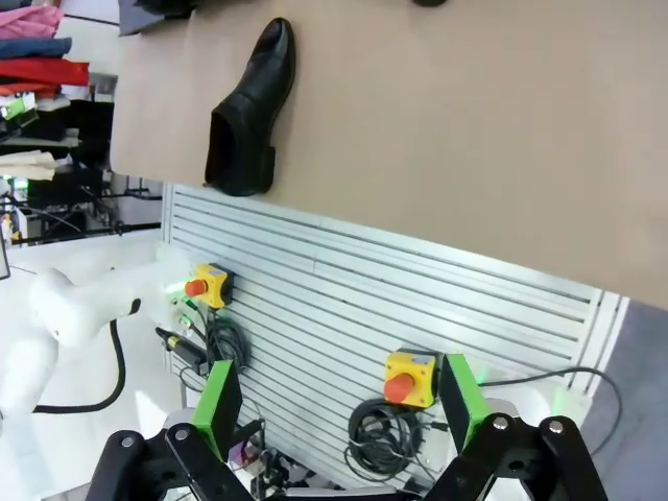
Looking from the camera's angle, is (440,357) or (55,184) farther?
(55,184)

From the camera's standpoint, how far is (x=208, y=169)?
0.51 metres

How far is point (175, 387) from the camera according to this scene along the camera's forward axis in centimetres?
109.7

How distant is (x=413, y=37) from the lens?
0.40m

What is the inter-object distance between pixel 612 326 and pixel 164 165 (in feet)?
2.79

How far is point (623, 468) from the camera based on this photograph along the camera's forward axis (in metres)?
0.99

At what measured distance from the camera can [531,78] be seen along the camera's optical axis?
13.42 inches

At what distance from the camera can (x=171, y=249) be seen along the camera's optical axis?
95.6 cm

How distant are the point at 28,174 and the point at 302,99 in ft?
5.62

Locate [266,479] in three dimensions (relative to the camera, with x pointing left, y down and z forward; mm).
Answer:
(161, 531, 791)

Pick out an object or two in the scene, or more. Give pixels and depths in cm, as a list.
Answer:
- white slatted panel (418, 303): 60.4 cm

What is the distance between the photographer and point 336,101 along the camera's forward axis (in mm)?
478

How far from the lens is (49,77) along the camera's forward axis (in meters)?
1.30

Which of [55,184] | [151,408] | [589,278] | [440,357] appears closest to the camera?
[589,278]

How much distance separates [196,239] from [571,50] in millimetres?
860

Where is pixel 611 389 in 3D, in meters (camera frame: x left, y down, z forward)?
(-0.420, 0.201, 0.441)

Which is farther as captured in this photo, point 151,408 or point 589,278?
point 151,408

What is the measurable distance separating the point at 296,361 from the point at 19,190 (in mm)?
2709
